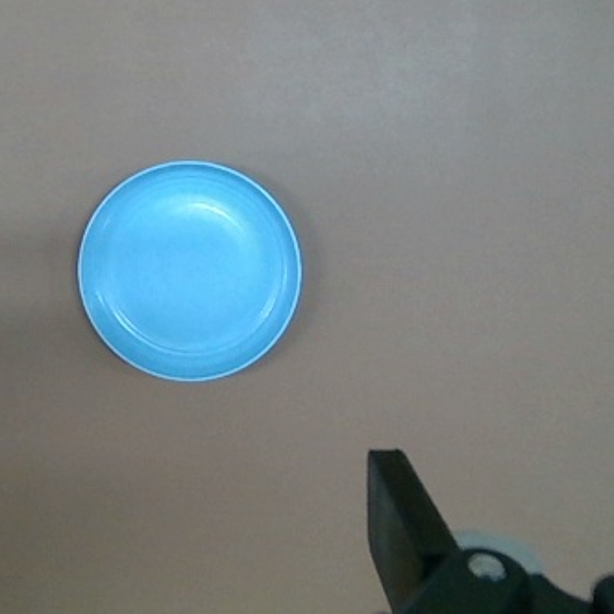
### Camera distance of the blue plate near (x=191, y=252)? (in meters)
0.651

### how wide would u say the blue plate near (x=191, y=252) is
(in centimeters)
19.7

